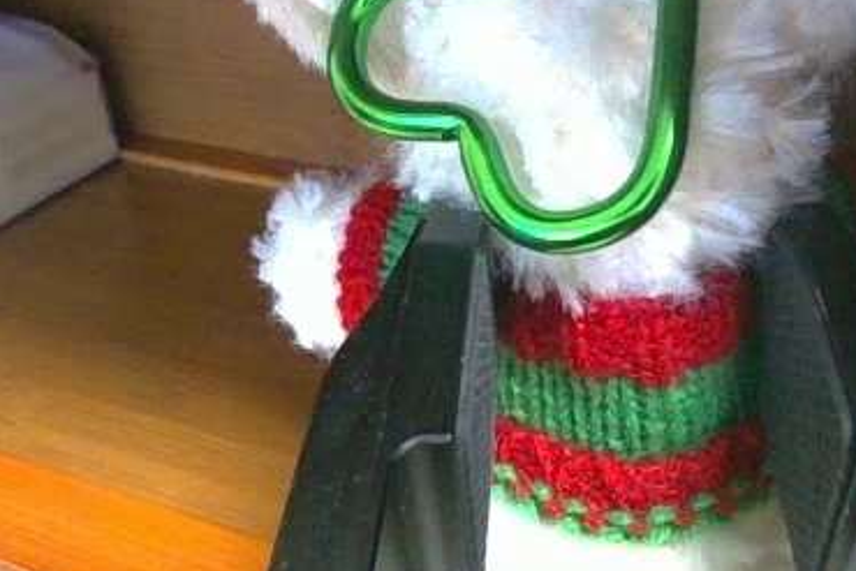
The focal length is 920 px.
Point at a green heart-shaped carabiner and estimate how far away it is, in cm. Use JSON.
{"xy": [581, 230], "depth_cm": 8.7}
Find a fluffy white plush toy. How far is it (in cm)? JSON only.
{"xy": [632, 479], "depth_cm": 9.9}
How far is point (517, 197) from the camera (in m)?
0.090
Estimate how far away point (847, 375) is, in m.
0.075
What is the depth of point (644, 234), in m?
0.090
